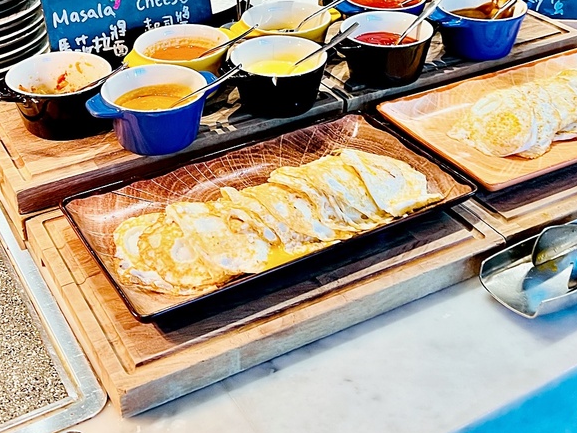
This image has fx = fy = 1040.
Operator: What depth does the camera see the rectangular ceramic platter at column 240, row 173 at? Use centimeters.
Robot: 107.7 cm.
